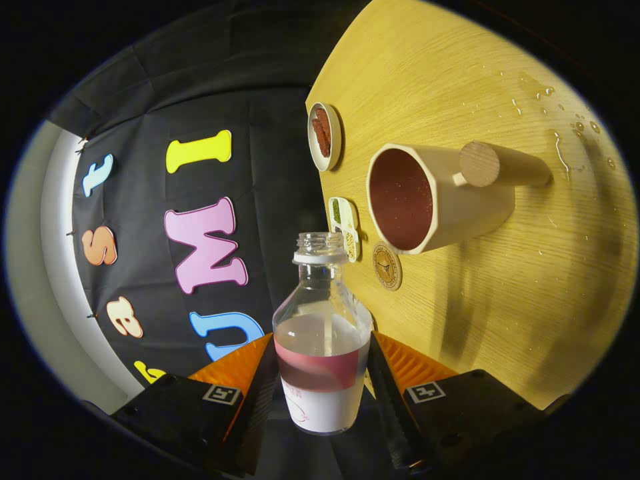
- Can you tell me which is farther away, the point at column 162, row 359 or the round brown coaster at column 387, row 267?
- The point at column 162, row 359 is the more distant one.
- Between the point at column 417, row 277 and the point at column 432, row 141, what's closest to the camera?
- That's the point at column 432, row 141.
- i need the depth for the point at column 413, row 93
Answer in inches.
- I'd estimate 9 inches.
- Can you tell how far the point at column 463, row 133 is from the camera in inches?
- I'd say 7 inches.
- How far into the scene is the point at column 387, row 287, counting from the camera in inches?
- That's 16 inches.
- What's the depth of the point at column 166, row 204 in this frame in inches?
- 26 inches from the camera.
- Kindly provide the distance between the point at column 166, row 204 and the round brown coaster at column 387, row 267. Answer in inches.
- That's roughly 31 inches.
